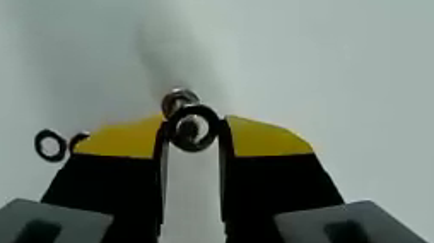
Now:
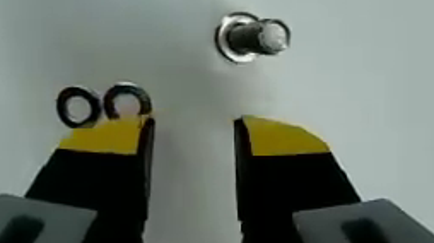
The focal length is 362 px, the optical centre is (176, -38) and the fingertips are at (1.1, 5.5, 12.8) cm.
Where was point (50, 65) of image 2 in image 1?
[42, 107]
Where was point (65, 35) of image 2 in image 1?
[61, 84]
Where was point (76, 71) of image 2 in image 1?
[59, 114]
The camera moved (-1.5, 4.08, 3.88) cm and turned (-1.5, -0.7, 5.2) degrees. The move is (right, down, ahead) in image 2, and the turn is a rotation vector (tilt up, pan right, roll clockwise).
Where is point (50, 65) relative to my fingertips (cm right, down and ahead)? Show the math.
Match in image 1: (42, 107)
Lens distortion: too large to triangulate
Depth by eye ≈ 14.2 cm
Right of the camera ≈ -5.3 cm
Down from the camera ≈ 4.4 cm
Offset = (right, down, depth) - fingertips = (-5.3, 4.4, 14.2) - (1.1, 5.5, 12.8) = (-6.4, -1.1, 1.4) cm
Between the fingers? no
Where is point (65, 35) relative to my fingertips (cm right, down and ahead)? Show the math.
Match in image 1: (61, 84)
Lens distortion: too large to triangulate
Depth by eye ≈ 14.5 cm
Right of the camera ≈ -4.6 cm
Down from the camera ≈ 3.0 cm
Offset = (right, down, depth) - fingertips = (-4.6, 3.0, 14.5) - (1.1, 5.5, 12.8) = (-5.7, -2.5, 1.7) cm
Between the fingers? no
